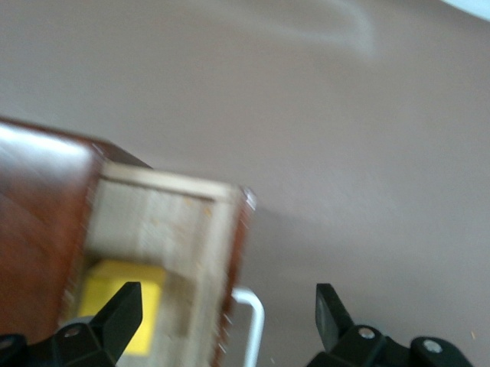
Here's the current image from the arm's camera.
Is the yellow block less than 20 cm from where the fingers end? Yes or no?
yes
